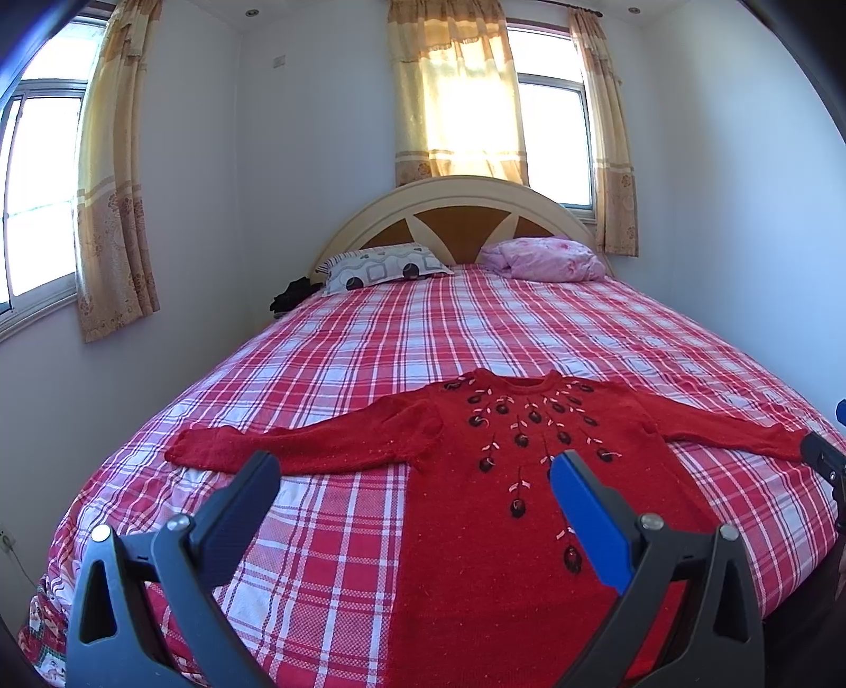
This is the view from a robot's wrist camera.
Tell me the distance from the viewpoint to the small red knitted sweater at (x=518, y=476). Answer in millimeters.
Approximately 362 mm.

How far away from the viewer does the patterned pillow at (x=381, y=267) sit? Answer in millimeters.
Around 1465 mm.

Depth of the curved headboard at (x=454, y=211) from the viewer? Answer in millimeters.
1750 mm from the camera.

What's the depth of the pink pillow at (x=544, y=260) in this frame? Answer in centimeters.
138.8 cm.

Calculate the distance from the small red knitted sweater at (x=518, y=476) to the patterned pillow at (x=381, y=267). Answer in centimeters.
Looks like 127.4 cm.

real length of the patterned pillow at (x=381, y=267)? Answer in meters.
It's about 0.536 m long.

